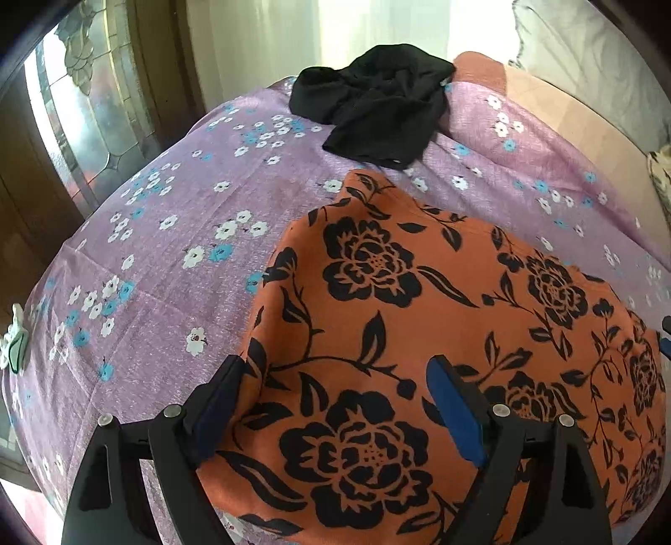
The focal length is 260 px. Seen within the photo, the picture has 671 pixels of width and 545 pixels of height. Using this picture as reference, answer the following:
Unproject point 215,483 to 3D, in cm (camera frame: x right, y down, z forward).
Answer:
(-5.9, 9.6, 9.0)

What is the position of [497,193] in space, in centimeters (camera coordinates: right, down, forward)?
(21.6, -12.7, 27.7)

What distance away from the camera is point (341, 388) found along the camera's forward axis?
128 millimetres

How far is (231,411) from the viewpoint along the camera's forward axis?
0.091m

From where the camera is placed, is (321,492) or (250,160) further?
(250,160)

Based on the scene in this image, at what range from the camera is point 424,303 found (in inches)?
6.28

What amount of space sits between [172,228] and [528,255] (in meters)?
0.370

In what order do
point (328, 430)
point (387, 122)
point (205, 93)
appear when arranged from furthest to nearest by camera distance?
point (205, 93) > point (387, 122) > point (328, 430)

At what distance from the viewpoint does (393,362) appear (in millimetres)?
139

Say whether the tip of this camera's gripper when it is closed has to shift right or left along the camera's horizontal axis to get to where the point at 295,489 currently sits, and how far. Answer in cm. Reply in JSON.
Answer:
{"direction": "left", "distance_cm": 1.8}

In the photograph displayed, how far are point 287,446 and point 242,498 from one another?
37 mm

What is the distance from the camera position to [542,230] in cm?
24.6

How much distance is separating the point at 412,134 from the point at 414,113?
54mm

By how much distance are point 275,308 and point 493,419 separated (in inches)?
4.72

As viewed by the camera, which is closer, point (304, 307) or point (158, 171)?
point (304, 307)

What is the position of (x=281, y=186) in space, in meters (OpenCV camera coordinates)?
(-0.062, -0.118, 0.276)

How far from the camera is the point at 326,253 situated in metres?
0.178

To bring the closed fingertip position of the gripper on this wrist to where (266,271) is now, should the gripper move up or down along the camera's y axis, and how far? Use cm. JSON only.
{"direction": "up", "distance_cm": 4.5}

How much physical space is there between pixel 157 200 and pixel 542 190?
0.562 metres

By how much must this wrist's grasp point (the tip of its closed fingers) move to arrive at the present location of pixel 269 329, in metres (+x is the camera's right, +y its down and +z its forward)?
(-0.035, -0.013, 0.005)

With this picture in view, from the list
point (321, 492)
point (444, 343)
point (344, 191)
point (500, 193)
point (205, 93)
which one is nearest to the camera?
point (321, 492)

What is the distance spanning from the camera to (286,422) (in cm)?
11.5

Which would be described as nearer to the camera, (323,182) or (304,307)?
(304,307)

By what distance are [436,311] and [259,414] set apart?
0.121m

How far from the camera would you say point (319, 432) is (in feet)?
0.371

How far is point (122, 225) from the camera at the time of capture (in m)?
0.258

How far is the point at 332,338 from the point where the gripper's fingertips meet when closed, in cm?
1.5
